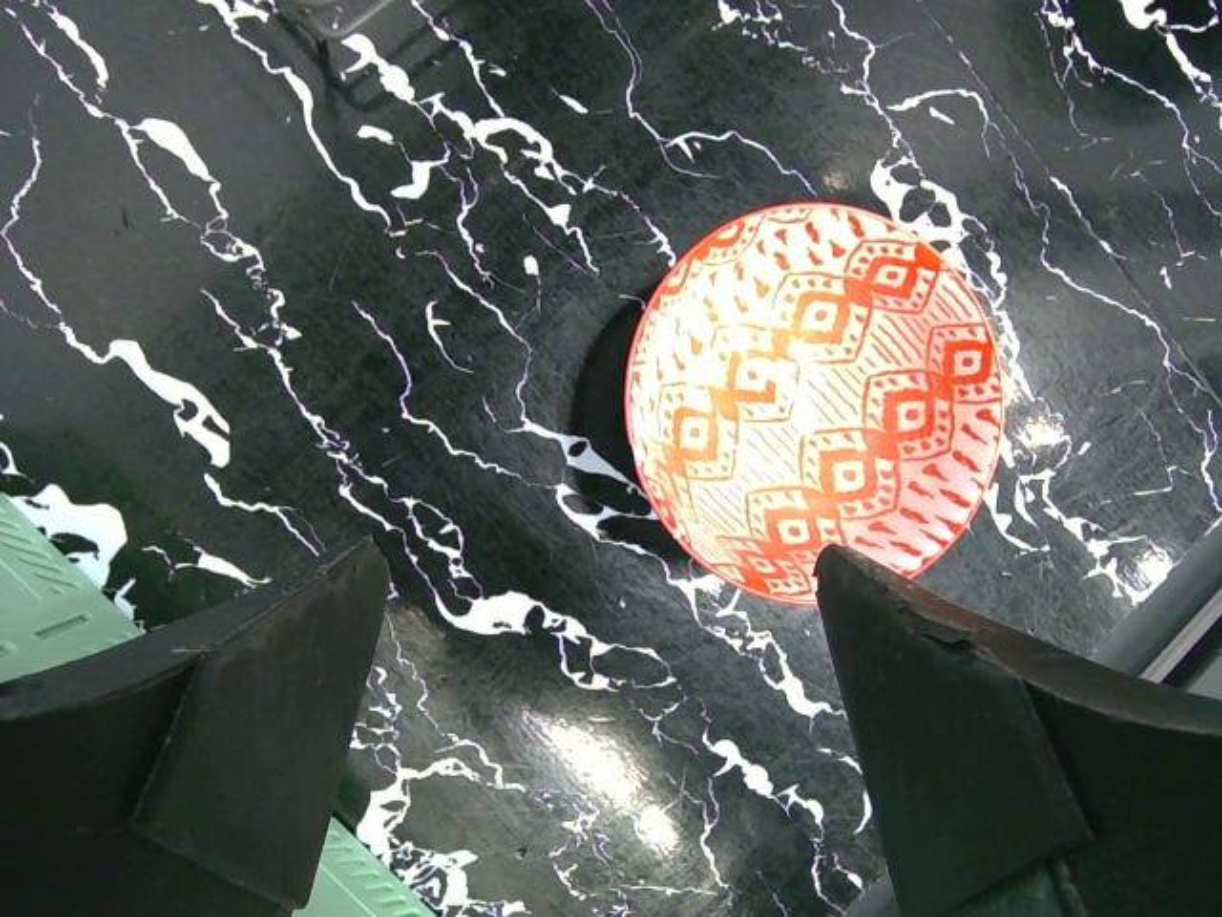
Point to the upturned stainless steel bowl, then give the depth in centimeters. I don't see the upturned stainless steel bowl anywhere in the frame.
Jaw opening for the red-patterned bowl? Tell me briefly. Something like 11.7cm.
